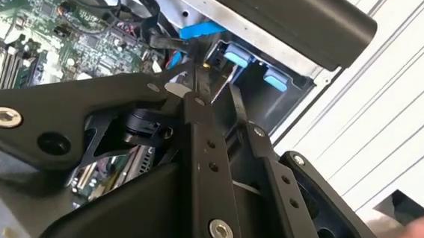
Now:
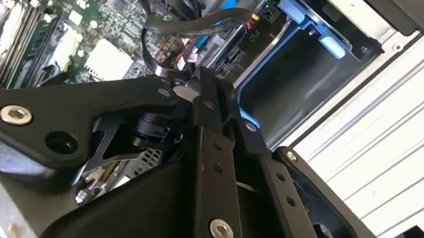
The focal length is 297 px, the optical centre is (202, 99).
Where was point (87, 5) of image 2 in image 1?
[61, 45]
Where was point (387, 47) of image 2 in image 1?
[318, 81]
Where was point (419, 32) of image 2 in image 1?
[340, 67]
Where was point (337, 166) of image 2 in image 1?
[313, 154]
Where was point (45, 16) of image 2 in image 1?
[24, 62]
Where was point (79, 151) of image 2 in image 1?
on the gripper
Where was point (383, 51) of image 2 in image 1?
[315, 85]
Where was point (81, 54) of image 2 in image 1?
hidden
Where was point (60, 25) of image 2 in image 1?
[39, 66]
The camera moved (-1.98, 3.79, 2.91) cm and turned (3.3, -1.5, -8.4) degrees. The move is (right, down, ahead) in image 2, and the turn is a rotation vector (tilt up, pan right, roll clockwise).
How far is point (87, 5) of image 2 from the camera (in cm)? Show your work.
In image 1: (61, 45)
Lens distortion: small
With the camera's turn undone = (61, 45) rotated by (-3.3, 1.5, 8.4) degrees = (80, 44)
Shift in y = 44 - 5 = 39 px
Pixels from centre = 44 - 99 = -55 px
Depth = (focal length × move down - pixels from centre × move ahead) / shift = (297 × 3.79 - (-55) × 2.91) / 39 = (1125.63 - (-160.05)) / 39 = 1285.68 / 39 = 33.0 cm
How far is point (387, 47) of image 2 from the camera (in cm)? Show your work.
In image 1: (318, 81)
Lens distortion: small
With the camera's turn undone = (318, 81) rotated by (-3.3, 1.5, 8.4) degrees = (327, 116)
Shift in y = 116 - 47 = 69 px
Pixels from centre = 116 - 99 = 17 px
Depth = (focal length × move down - pixels from centre × move ahead) / shift = (297 × 3.79 - 17 × 2.91) / 69 = (1125.63 - 49.47) / 69 = 1076.16 / 69 = 15.6 cm
